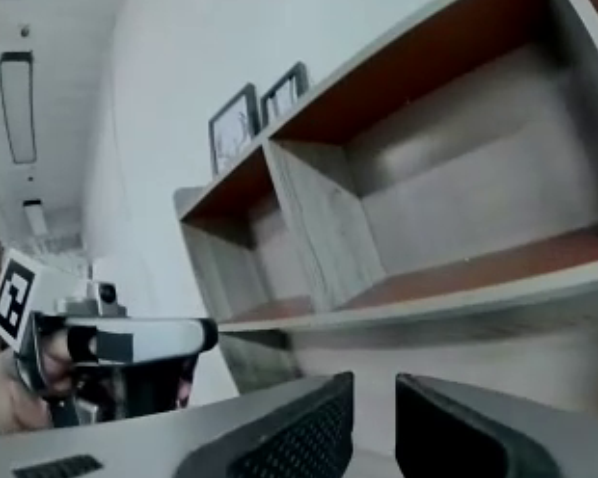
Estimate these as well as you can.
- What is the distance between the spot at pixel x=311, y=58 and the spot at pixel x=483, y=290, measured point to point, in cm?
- 43 centimetres
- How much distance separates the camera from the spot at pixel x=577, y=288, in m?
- 0.21 metres
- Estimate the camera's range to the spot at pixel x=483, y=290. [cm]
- 18 centimetres
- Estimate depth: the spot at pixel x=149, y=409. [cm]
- 22 centimetres
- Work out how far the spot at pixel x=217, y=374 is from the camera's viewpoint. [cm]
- 97 centimetres
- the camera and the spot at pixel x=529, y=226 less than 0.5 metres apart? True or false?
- True
